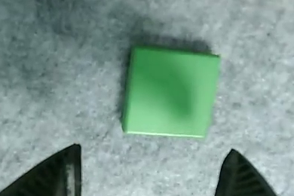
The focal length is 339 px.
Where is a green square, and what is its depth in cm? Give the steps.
Position in the image: (170, 91)
Edges: (124, 88), (215, 99)
Apparent span = √((215 − 124)² + (99 − 88)²) = 92 px
Actual span ≈ 3.9 cm
Depth = focal length × actual span / apparent span = 339 × 3.9 / 92 = 14.4 cm
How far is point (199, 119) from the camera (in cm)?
14.6
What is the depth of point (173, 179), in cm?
15.4
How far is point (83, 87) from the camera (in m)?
0.14
